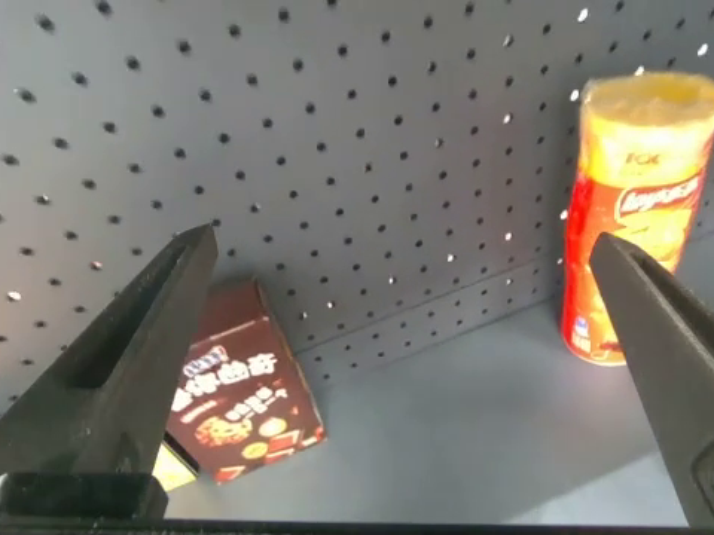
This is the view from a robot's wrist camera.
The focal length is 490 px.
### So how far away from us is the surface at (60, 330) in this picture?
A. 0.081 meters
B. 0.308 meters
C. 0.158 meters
B

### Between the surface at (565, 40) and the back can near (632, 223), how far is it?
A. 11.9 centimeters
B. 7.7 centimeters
A

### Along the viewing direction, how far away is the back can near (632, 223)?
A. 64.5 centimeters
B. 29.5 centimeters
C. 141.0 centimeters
B

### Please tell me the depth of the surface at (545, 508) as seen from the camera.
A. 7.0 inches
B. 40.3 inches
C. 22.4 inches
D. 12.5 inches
D

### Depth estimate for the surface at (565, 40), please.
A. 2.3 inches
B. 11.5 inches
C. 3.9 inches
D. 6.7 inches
B

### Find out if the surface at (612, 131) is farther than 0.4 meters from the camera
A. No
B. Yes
A

